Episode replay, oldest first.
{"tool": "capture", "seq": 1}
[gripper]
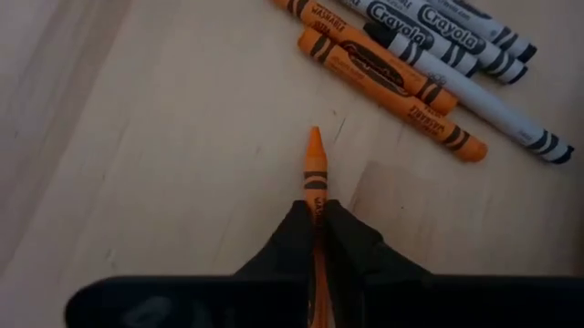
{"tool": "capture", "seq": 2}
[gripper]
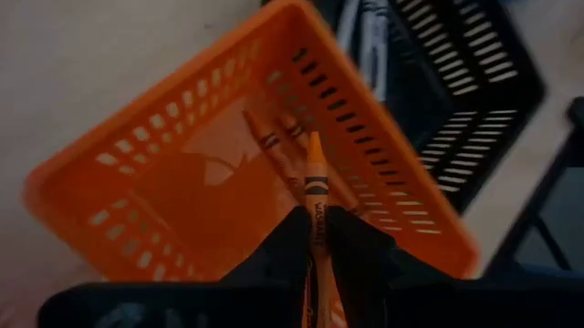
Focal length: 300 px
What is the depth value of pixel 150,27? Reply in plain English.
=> Depth: 14.5 centimeters.
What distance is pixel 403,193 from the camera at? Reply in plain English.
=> I'd estimate 14.7 centimeters.
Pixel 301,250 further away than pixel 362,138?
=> no
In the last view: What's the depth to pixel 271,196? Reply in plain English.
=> It's roughly 16.6 centimeters from the lens.
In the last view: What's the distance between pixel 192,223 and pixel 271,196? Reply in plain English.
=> I get 4.4 centimeters.
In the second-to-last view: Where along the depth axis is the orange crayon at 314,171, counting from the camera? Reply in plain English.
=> It's roughly 9.5 centimeters from the lens.
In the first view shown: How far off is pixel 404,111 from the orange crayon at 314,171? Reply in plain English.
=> About 3.6 centimeters apart.
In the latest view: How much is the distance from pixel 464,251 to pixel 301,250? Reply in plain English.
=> Straight line: 11.6 centimeters.
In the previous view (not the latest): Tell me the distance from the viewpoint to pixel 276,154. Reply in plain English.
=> That's 9.8 centimeters.
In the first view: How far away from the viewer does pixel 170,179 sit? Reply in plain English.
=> Estimated at 9.7 centimeters.
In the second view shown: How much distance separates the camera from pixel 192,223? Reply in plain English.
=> Depth: 15.0 centimeters.
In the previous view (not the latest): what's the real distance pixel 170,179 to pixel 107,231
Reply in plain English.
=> I get 2.7 centimeters.
